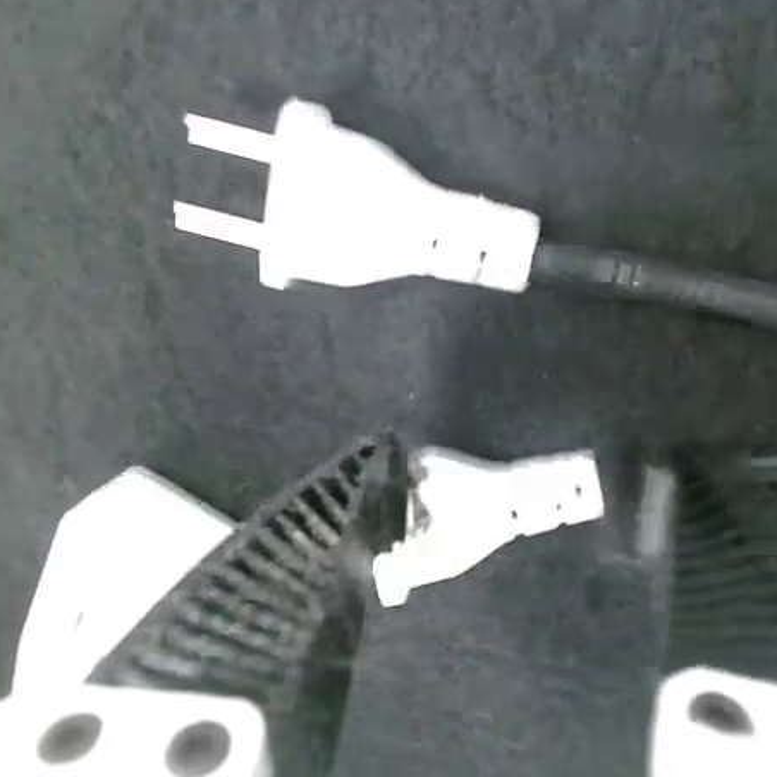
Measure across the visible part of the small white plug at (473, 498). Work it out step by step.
True size ≈ 2.0 cm
Opposite edges: (453, 451), (496, 550)
Apparent size = sqrt((496 - 453)^2 + (550 - 451)^2) = 108 px
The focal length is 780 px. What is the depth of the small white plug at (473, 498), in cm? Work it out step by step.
Distance from the camera = focal length * true size / apparent size = 780 * 2.0 / 108 = 14.4 cm
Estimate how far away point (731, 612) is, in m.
0.090
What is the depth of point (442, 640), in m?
0.150
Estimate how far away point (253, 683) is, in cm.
8.2
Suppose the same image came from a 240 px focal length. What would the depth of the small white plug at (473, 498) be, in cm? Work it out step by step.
Distance from the camera = focal length * true size / apparent size = 240 * 2.0 / 108 = 4.4 cm
